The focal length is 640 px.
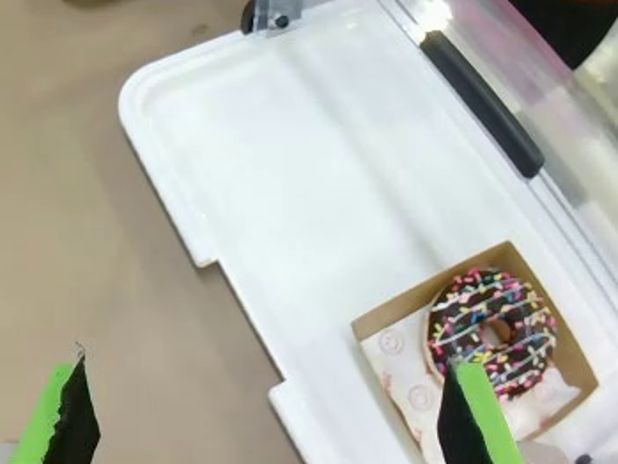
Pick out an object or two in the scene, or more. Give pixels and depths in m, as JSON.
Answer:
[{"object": "table", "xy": [264, 441], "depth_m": 0.417}, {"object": "sprinkled donut", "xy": [494, 326], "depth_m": 0.427}]

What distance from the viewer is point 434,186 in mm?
510

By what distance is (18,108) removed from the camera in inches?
19.86

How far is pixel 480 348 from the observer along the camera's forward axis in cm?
42.0

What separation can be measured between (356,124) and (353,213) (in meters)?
0.083

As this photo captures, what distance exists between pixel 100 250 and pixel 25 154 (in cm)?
11.1

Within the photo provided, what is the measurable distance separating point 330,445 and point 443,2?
28.1 centimetres

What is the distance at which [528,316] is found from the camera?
0.431 m

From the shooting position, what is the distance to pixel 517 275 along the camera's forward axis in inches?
17.82

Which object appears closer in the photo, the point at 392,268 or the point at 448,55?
the point at 448,55

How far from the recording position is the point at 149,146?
1.550 feet

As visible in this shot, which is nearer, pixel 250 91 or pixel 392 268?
pixel 392 268

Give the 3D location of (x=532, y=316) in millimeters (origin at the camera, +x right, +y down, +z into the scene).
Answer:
(157, 60, 430)

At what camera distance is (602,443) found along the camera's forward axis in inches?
16.22

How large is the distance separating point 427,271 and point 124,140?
26.1cm

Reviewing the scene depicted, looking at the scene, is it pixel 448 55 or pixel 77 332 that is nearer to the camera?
pixel 448 55

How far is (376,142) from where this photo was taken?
522mm

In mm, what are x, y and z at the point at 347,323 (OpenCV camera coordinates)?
(28, 65, 454)
